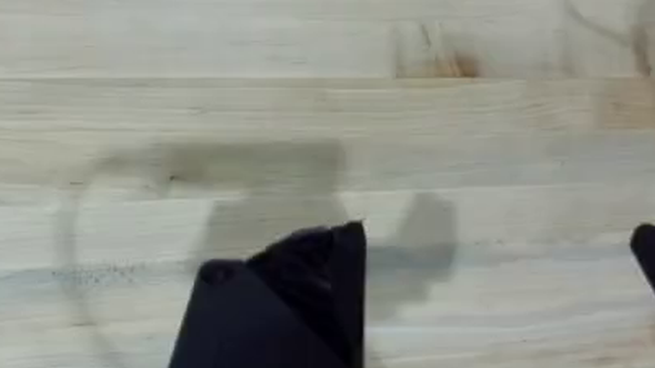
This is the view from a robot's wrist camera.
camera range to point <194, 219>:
0.46 meters
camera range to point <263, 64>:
0.47 meters
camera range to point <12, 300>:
0.44 meters
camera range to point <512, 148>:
0.50 meters
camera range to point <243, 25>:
0.47 meters
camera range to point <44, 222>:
0.45 meters
